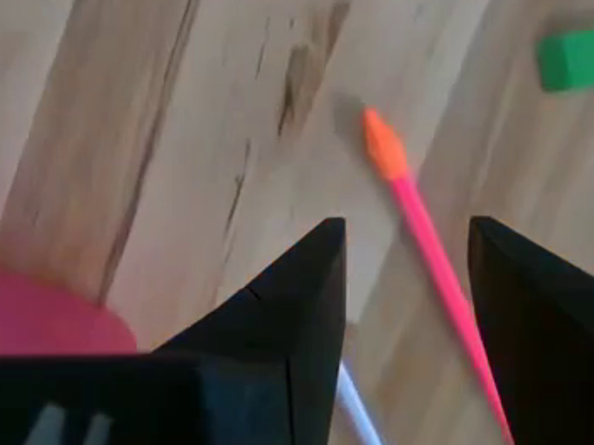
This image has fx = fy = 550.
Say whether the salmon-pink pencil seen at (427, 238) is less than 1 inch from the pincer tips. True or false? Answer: False
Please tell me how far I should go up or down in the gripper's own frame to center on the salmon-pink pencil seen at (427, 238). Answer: Down 1.7 inches
